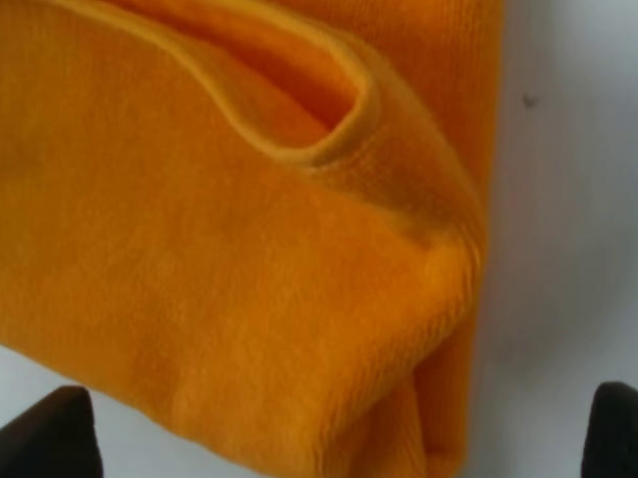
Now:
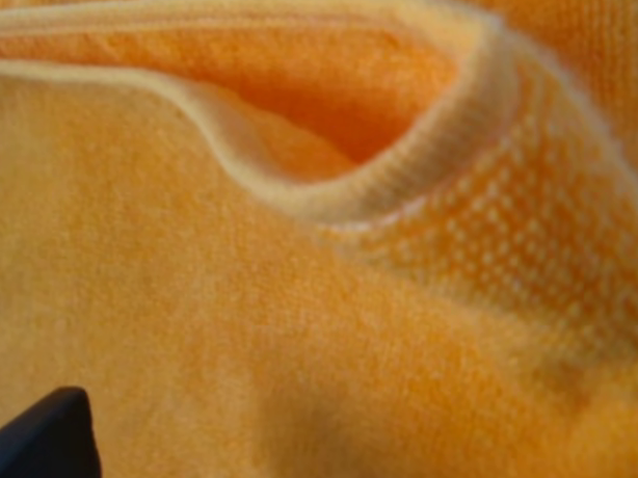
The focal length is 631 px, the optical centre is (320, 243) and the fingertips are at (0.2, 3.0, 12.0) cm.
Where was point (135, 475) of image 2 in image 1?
[121, 304]
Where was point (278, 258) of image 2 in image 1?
[250, 156]
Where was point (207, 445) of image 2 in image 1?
[181, 282]
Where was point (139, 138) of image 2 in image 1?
[148, 59]
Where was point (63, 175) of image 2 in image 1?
[81, 77]
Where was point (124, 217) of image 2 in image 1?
[127, 115]
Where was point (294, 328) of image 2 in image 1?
[259, 204]
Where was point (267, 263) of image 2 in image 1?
[241, 160]
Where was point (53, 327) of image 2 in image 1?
[61, 192]
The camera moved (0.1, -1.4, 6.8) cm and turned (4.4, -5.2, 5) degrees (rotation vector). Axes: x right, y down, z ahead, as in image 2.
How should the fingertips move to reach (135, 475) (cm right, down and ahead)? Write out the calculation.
In image 1: (121, 304)
Lens distortion: small
Corrected for the turn = (121, 304) rotated by (-4.4, 5.2, -5) degrees = (188, 366)
Disparity in y = 366 - 475 = -109 px
Pixels from centre = 366 - 243 = 123 px
Depth = (focal length · move down - pixels from centre · move ahead) / disparity = (631 · (-1.4) - 123 · 6.8) / (-109) = (-883.4 - 836.4) / (-109) = -1719.8 / (-109) = 15.8 cm
Right of the camera = (x - centre x) · depth / focal length = (135 - 320) · 15.8 / 631 = -4.6 cm
Down from the camera = (y - centre y) · depth / focal length = (475 - 243) · 15.8 / 631 = 5.8 cm
From the fingertips = (right, down, depth) - fingertips = (-4.6, 5.8, 15.8) - (0.2, 3.0, 12.0) = (-4.8, 2.8, 3.8) cm
Between the fingers? no
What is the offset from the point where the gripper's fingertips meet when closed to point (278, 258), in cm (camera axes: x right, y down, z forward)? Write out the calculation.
In image 1: (250, 156)
Lens distortion: small
Corrected for the turn = (250, 156) rotated by (-4.4, 5.2, -5) degrees = (303, 209)
Disparity in y = 209 - 258 = -49 px
Pixels from centre = 209 - 243 = -34 px
Depth = (focal length · move down - pixels from centre · move ahead) / disparity = (631 · (-1.4) - (-34) · 6.8) / (-49) = (-883.4 - (-231.2)) / (-49) = -652.2 / (-49) = 13.3 cm
Right of the camera = (x - centre x) · depth / focal length = (278 - 320) · 13.3 / 631 = -0.9 cm
Down from the camera = (y - centre y) · depth / focal length = (258 - 243) · 13.3 / 631 = 0.3 cm
From the fingertips = (right, down, depth) - fingertips = (-0.9, 0.3, 13.3) - (0.2, 3.0, 12.0) = (-1.1, -2.7, 1.3) cm
Between the fingers? no
